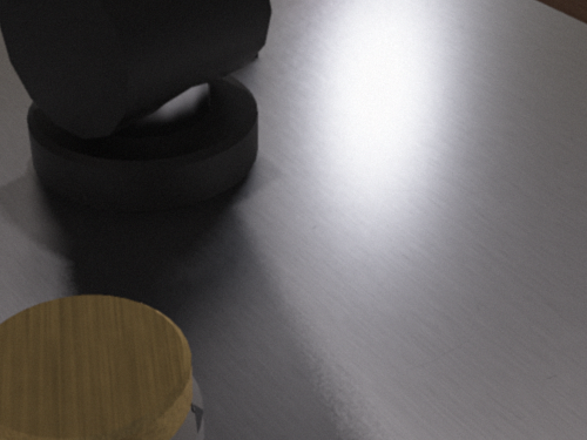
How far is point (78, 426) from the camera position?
0.930 ft

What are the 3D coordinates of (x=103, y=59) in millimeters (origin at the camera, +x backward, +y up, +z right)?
(-570, 83, -98)

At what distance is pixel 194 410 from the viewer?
31.4cm

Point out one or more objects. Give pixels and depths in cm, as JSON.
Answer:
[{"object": "jar", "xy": [86, 434], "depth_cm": 28.1}]

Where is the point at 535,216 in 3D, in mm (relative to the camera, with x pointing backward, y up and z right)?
(-631, 2, 140)

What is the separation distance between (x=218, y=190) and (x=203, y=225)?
0.028 meters

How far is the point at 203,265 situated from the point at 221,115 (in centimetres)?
10.7

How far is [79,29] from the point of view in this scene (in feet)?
1.877

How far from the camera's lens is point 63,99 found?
0.609 metres

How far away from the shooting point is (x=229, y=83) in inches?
26.87

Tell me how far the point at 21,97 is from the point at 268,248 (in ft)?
0.771

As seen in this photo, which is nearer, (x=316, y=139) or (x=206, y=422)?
(x=206, y=422)

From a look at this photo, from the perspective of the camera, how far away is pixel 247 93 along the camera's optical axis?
2.208 ft

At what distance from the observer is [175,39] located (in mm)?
583

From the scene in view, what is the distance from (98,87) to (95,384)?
314 mm

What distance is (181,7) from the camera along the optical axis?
1.909ft

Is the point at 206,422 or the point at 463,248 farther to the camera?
the point at 463,248

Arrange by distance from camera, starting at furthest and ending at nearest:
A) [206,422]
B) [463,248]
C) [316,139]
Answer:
[316,139] > [463,248] > [206,422]
